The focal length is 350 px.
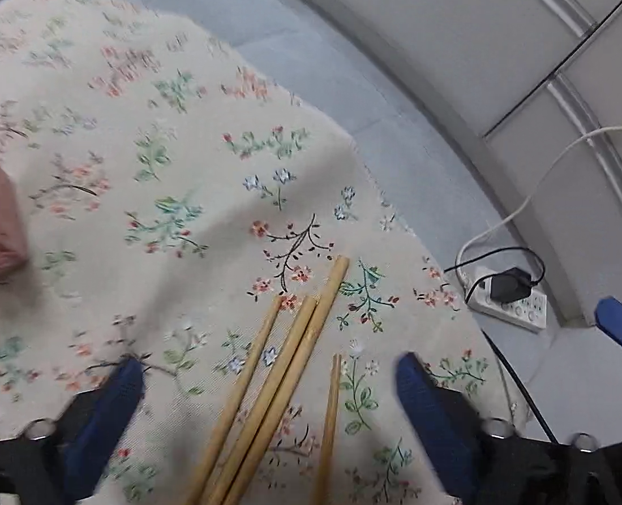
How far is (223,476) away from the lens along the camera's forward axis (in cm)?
15.0

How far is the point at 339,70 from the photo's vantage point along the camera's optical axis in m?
0.646

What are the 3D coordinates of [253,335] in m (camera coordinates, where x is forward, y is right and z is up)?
(0.182, -0.030, -0.044)

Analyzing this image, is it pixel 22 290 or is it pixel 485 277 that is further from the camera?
pixel 485 277

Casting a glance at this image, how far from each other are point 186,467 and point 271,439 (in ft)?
0.159

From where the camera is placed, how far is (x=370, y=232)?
0.725 feet

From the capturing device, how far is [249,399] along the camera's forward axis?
170 mm

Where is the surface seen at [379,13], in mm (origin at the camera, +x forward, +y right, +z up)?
(570, 150, 477)

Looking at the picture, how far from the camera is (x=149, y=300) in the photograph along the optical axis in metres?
0.166

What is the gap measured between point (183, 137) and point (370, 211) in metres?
0.131

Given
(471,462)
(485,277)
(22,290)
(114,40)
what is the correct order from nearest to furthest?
(471,462), (22,290), (114,40), (485,277)

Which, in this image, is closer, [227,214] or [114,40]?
[227,214]

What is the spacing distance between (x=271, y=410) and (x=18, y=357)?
14.7 centimetres

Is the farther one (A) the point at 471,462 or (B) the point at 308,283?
(B) the point at 308,283

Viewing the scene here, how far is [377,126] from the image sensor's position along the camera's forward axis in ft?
2.024

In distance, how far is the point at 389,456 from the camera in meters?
0.178

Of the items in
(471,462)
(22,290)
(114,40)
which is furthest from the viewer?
(114,40)

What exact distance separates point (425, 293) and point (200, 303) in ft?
0.459

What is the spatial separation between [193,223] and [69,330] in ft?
0.304

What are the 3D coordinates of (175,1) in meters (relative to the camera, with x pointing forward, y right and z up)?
(0.614, -0.295, 0.596)

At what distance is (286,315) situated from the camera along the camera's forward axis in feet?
0.625

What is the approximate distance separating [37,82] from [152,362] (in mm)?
232

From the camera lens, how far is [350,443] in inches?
6.93
